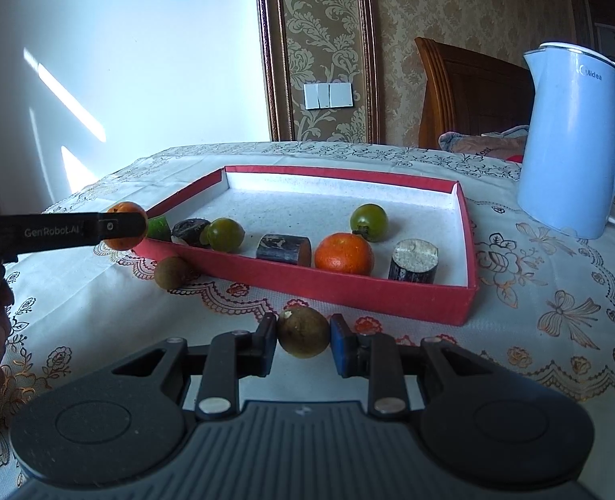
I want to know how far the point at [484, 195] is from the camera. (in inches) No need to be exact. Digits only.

14

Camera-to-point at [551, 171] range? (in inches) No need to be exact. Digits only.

10

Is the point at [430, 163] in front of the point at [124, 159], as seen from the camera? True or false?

True

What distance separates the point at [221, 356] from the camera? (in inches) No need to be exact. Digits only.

3

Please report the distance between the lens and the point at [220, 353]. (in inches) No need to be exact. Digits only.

3

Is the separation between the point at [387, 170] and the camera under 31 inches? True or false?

True

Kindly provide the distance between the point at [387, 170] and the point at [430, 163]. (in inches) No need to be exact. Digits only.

4

